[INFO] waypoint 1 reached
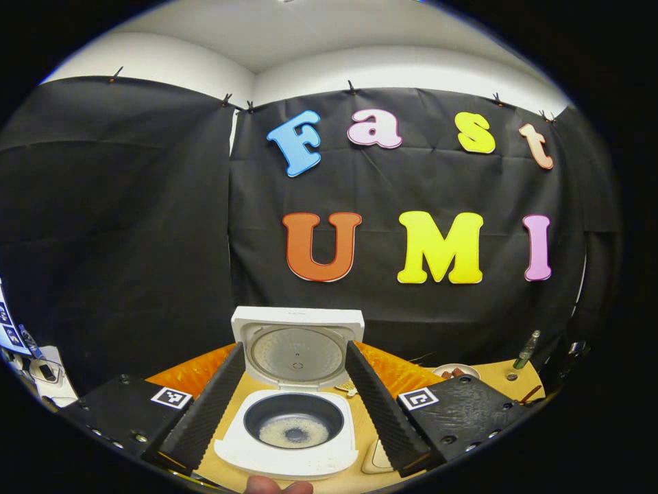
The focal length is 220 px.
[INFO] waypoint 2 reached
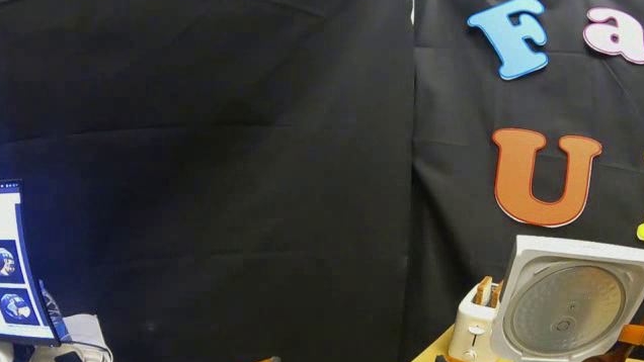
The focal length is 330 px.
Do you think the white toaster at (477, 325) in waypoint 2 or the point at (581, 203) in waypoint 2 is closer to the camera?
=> the white toaster at (477, 325) in waypoint 2
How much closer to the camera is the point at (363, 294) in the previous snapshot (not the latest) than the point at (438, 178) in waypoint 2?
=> 13.9 cm
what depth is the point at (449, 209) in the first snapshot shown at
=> 70.7 cm
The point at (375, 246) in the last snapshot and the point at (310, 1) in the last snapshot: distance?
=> 80.1 cm
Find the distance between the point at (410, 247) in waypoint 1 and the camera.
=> 75.1 cm
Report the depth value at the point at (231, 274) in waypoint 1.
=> 91.7 cm
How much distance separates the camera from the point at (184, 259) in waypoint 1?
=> 70.0 cm
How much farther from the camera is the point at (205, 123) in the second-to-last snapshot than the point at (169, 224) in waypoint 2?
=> 12.6 cm
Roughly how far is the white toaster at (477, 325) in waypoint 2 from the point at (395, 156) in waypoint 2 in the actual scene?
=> 58.1 cm
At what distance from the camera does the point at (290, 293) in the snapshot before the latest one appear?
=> 86.5 cm
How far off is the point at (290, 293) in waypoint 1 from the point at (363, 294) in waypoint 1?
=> 29.5 cm
